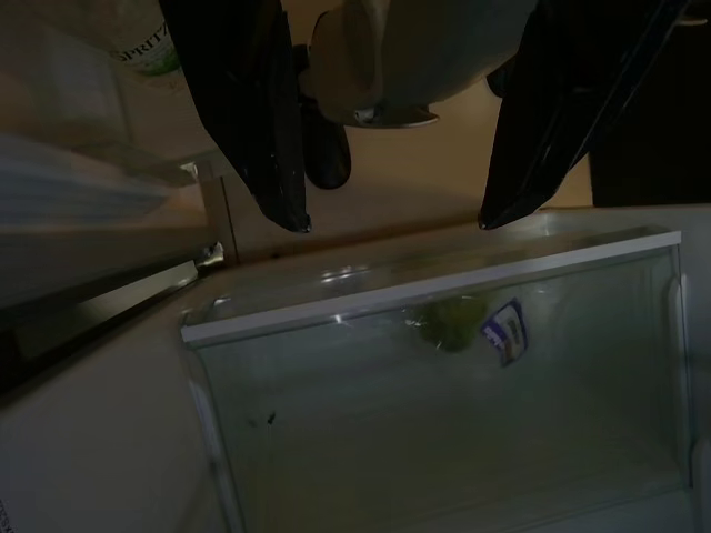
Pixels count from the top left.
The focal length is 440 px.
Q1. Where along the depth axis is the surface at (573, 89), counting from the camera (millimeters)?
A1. Approx. 69 mm

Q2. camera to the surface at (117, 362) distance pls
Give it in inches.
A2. Approx. 9.0 in

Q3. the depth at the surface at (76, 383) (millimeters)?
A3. Approx. 185 mm

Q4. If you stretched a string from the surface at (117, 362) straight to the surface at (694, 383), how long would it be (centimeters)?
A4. Approx. 47.9 cm

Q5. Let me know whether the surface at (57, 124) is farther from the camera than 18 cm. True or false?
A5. True

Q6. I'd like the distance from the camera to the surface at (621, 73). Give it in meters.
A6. Approx. 0.065 m

